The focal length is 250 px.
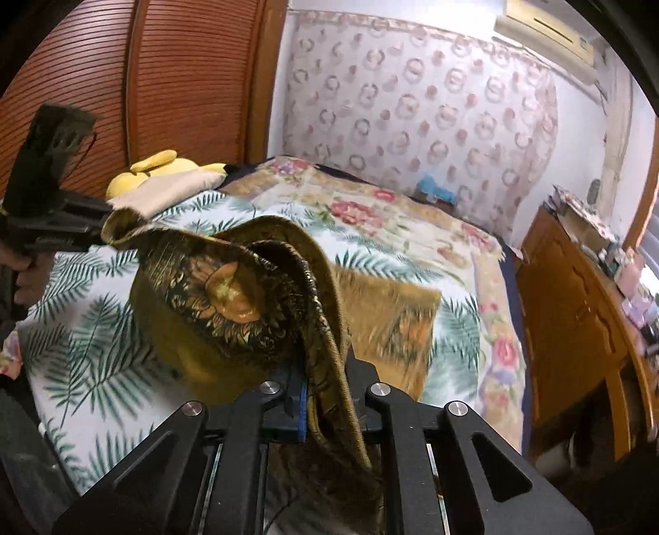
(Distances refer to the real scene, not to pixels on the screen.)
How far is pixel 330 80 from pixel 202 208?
6.293 feet

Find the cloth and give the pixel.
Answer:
(214,296)

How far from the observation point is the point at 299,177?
4.357 ft

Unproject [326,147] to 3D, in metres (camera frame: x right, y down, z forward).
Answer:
(0.033, -1.088, 2.005)

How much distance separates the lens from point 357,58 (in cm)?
145.2

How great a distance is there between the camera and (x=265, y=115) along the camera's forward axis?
74.55 inches

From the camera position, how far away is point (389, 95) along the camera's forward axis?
1.549m

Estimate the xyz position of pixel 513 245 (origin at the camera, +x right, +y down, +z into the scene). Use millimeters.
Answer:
(1587, -234, 1669)

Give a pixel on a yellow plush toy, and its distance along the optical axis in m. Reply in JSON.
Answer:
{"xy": [157, 165], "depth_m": 0.730}

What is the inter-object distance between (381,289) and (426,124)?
74.33 inches

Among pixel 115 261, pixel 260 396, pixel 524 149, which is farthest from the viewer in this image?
pixel 524 149

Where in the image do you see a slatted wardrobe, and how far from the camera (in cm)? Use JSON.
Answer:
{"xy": [185, 82], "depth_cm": 73.4}

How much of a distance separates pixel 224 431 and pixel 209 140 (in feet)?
4.329

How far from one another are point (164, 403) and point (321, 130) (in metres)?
2.218

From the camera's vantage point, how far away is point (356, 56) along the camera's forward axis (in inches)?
56.87

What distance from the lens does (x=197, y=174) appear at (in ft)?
1.542

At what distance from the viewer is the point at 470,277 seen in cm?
85.9

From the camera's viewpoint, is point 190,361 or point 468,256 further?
point 468,256

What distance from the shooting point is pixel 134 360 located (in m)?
0.188

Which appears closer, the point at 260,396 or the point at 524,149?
the point at 260,396
